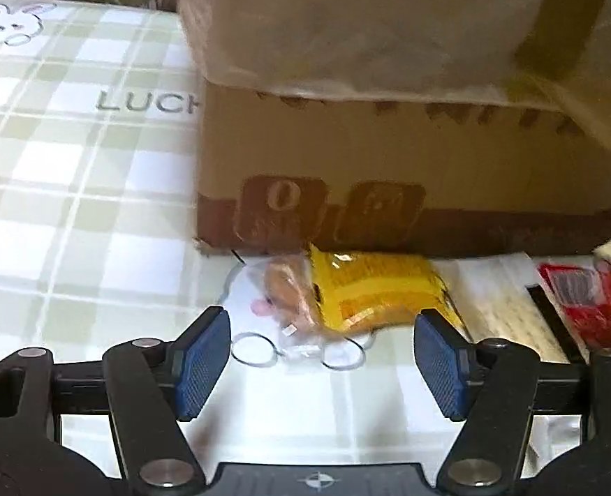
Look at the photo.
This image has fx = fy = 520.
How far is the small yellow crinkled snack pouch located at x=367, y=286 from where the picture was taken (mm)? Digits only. 233
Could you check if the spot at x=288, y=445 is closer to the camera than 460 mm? Yes
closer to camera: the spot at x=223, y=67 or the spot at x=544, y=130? spot at x=223, y=67
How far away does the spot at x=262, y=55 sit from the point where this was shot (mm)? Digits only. 162
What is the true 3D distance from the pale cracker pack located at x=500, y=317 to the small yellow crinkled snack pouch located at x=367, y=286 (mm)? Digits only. 63
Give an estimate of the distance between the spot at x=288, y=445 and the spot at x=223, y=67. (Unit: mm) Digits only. 141
